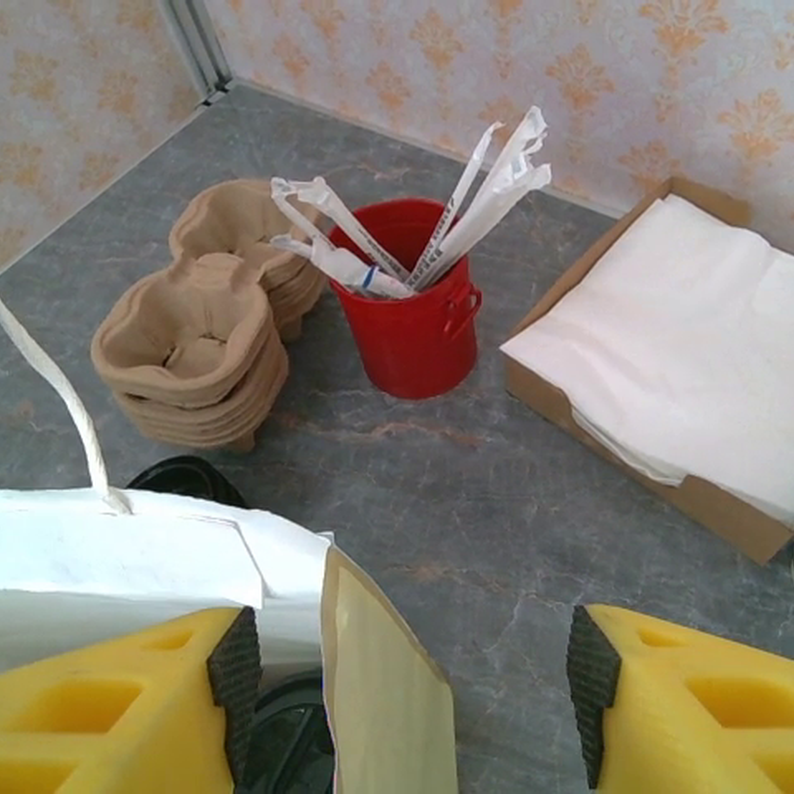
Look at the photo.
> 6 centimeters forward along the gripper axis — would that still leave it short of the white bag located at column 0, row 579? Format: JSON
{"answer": true}
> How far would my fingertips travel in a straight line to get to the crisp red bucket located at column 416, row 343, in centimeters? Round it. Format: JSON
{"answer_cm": 35}
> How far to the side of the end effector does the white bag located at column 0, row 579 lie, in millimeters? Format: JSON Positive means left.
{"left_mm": 139}
